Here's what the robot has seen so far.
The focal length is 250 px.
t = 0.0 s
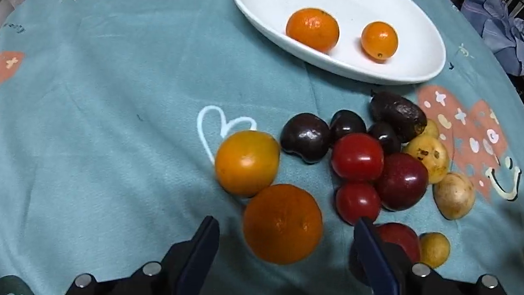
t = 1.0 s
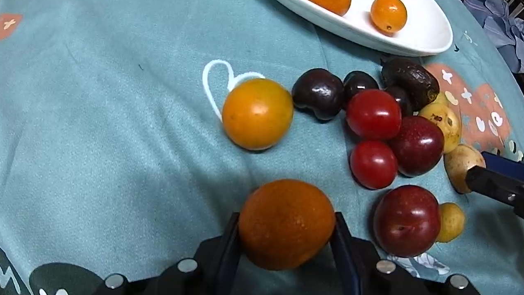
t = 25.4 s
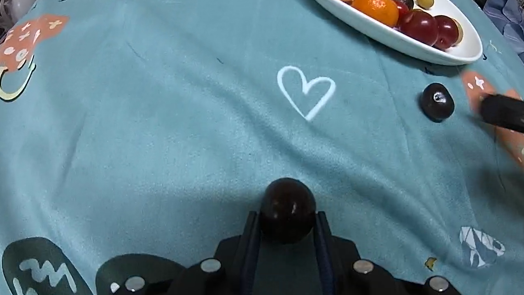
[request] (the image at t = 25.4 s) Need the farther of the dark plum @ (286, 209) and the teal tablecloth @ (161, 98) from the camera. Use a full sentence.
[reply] Of the dark plum @ (286, 209) and the teal tablecloth @ (161, 98), the one with the larger depth is the teal tablecloth.
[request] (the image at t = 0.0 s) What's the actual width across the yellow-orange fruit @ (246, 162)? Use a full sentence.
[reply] A gripper closing on the yellow-orange fruit @ (246, 162) needs an opening of about 3.7 centimetres.
